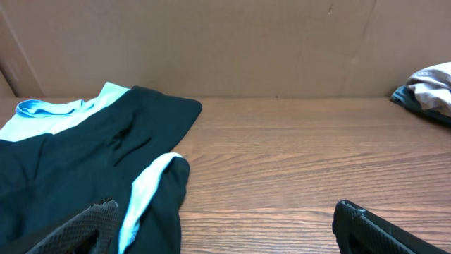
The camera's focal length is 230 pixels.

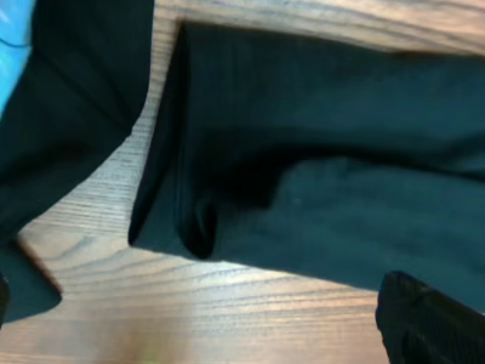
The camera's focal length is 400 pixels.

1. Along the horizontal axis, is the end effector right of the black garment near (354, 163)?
No.
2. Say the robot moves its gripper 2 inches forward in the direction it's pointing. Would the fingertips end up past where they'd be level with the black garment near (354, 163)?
No.
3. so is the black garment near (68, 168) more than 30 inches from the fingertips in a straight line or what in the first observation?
No.
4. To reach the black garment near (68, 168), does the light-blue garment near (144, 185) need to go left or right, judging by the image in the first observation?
left
